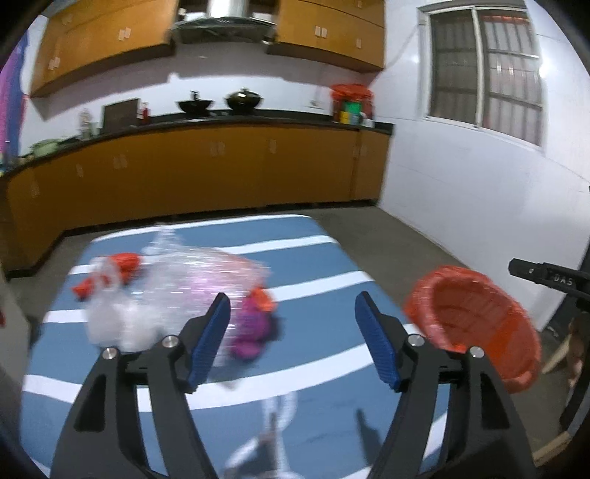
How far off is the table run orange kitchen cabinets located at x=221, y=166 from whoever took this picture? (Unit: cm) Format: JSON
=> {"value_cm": 153.7}
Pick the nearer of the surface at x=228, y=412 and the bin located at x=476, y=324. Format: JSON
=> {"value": "surface at x=228, y=412"}
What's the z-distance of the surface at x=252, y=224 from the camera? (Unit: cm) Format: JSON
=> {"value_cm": 50.1}
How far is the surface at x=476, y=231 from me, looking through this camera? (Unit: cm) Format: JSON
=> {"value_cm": 120.3}
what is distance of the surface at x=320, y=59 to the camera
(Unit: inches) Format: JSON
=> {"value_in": 67.8}
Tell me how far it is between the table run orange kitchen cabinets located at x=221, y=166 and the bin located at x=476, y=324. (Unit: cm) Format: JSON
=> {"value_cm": 167.5}
